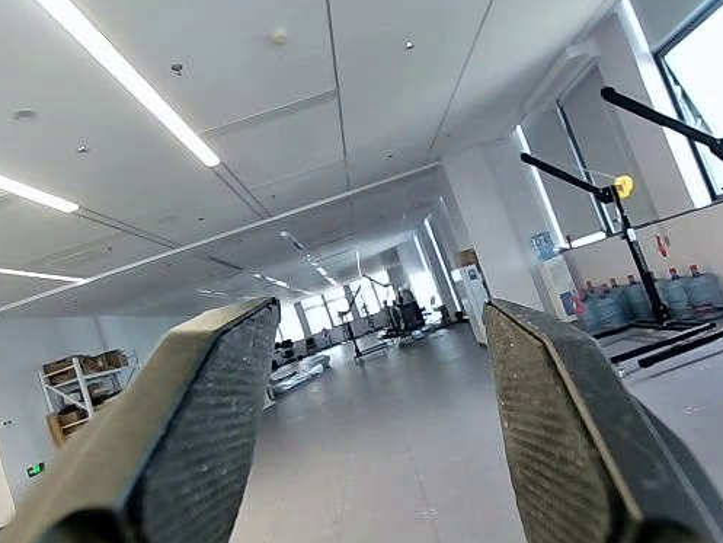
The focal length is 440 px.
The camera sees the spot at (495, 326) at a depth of four inches.
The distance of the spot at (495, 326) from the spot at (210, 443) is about two inches.
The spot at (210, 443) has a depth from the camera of three inches.
